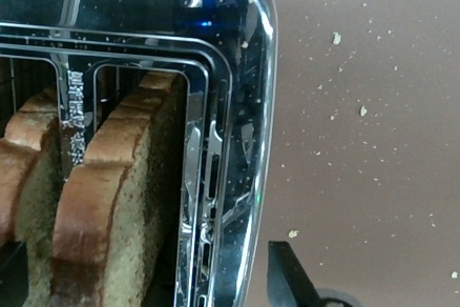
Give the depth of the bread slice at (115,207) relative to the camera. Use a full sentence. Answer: The distance between the camera and the bread slice at (115,207) comes out to 0.138m.
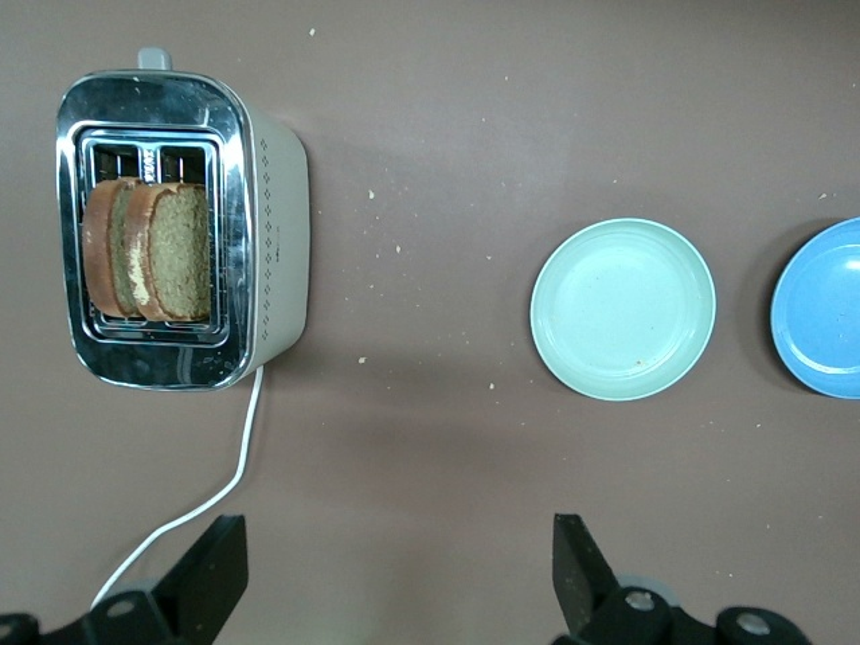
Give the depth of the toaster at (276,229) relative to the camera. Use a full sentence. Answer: The distance between the camera and the toaster at (276,229) comes out to 0.450m.
